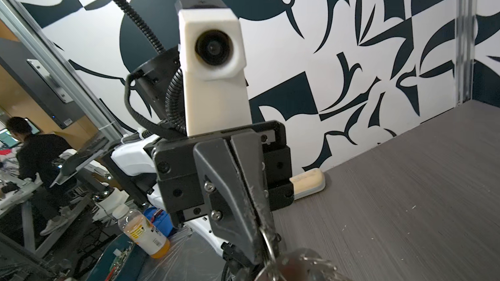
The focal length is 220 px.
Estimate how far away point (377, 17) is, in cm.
61.3
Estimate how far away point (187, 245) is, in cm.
71.4
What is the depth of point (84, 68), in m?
0.56
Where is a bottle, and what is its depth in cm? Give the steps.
Pixel: (133, 222)
Endpoints: (116, 207), (165, 254)
Size in the image = sqrt((165 - 116)^2 + (254 - 207)^2) = 68 px
Physical size ≈ 20.3 cm
Distance = focal length * physical size / size in the image = 220 * 20.3 / 68 = 65.7 cm
